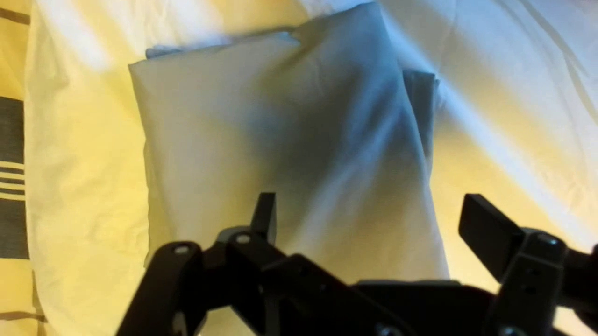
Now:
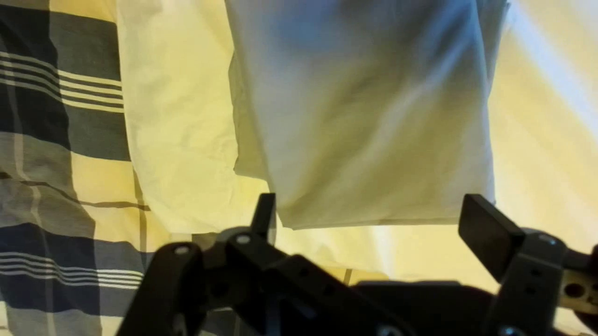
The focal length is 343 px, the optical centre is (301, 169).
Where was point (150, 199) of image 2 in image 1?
[47, 307]
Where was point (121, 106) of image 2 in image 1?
[23, 193]
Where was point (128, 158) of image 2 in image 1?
[26, 256]
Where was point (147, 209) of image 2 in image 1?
[45, 320]
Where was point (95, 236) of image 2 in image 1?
out of view
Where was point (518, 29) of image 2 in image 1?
[451, 106]
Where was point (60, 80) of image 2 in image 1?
out of view
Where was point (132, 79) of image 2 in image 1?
[36, 161]
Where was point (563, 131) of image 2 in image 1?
[517, 214]
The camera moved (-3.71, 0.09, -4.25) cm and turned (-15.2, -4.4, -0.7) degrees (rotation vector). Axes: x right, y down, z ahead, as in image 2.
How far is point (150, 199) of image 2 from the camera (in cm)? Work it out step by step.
In image 1: (47, 307)
Lens distortion: small
With the camera's turn undone = (47, 307) rotated by (15.2, 4.4, 0.7) degrees = (99, 203)
Shift in x = 99 - 150 = -51 px
Pixels from centre = 99 - 301 = -202 px
Depth = (focal length * move right - pixels from centre * move ahead) / shift = (343 * (-3.71) - (-202) * (-4.25)) / (-51) = (-1272.53 - 858.5) / (-51) = -2131.03 / (-51) = 41.8 cm
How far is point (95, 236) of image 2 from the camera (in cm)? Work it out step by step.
In image 1: out of view, so can't triangulate
Estimated depth: about 50.0 cm
